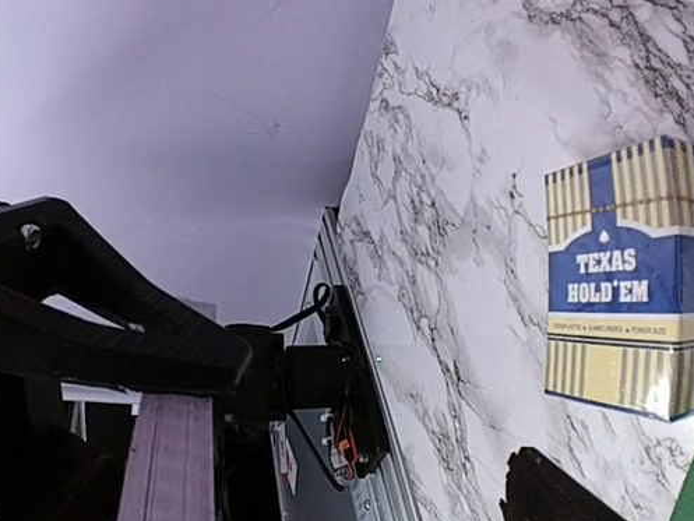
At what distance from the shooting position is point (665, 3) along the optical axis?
0.137 m

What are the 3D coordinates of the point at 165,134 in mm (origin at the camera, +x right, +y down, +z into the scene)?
(-199, -138, 492)

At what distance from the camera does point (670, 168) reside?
0.418ft

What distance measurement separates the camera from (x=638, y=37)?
6.01 inches

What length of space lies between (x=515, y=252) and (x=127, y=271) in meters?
0.190

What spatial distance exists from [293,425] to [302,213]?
0.340m

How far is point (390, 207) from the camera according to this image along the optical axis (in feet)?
1.314

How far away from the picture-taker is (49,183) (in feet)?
1.639

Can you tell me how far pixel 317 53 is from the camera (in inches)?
18.09

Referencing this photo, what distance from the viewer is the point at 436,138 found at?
12.68 inches

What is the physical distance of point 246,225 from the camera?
1.971 feet

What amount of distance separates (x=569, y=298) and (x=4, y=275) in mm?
183

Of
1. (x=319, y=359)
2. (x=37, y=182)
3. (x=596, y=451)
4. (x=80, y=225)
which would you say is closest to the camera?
(x=80, y=225)

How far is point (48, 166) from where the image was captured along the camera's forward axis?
482 mm

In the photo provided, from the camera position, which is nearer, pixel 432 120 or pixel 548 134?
pixel 548 134

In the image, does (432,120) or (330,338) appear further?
(330,338)

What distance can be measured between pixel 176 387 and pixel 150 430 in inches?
0.48

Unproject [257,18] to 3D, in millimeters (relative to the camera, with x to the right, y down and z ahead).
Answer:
(-85, -235, 423)

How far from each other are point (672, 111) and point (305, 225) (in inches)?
20.00

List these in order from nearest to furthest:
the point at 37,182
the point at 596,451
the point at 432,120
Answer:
the point at 596,451 < the point at 432,120 < the point at 37,182

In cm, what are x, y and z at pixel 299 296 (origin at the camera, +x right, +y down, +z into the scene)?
(-7.0, 5.4, 71.0)

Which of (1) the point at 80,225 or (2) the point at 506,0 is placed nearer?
(1) the point at 80,225

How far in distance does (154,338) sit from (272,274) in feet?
1.924
